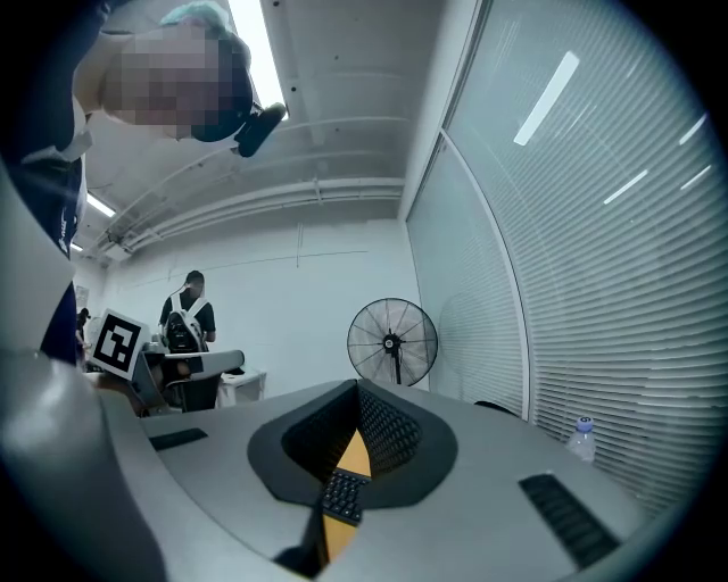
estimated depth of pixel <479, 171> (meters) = 0.64
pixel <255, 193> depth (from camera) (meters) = 1.56
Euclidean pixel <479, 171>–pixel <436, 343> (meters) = 1.13
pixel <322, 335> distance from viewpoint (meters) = 1.68
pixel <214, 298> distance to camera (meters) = 1.76
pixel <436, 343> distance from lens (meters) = 1.22
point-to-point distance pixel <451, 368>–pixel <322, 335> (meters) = 1.20
